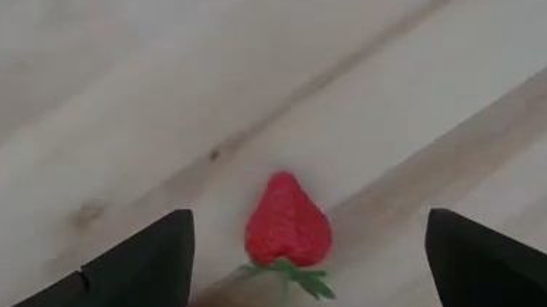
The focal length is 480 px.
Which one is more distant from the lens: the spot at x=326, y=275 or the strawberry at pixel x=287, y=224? The spot at x=326, y=275
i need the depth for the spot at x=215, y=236 Around 19.2 centimetres
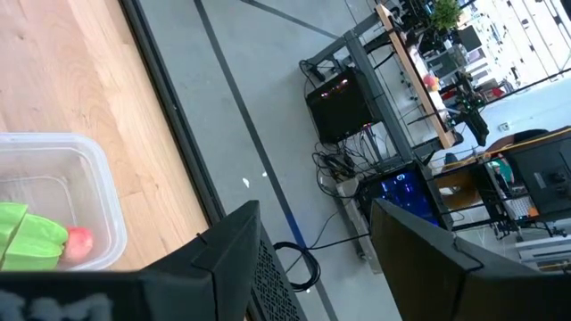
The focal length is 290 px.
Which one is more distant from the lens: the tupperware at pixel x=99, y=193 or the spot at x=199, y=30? The spot at x=199, y=30
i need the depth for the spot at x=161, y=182 Around 35.2 centimetres
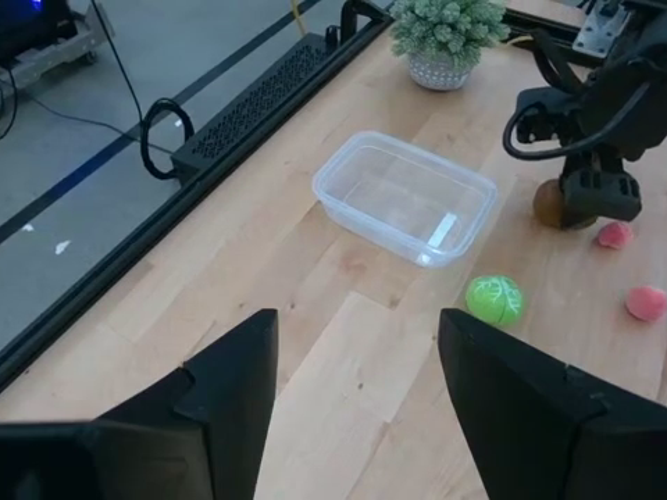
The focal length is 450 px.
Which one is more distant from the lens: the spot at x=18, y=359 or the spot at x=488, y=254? The spot at x=488, y=254
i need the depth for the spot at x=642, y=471 Around 4.9 centimetres
